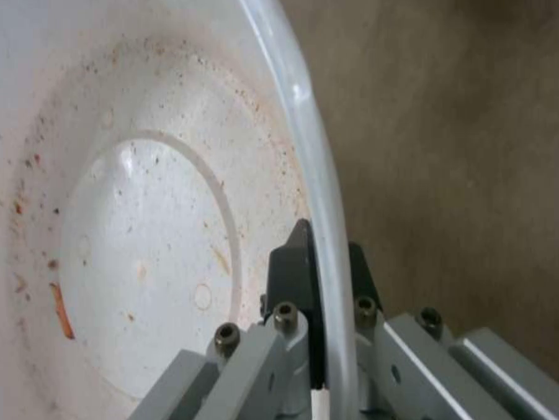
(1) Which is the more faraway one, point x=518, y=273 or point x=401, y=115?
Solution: point x=401, y=115
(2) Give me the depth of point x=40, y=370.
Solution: 17.8 centimetres
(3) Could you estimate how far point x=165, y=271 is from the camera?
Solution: 17.4 centimetres
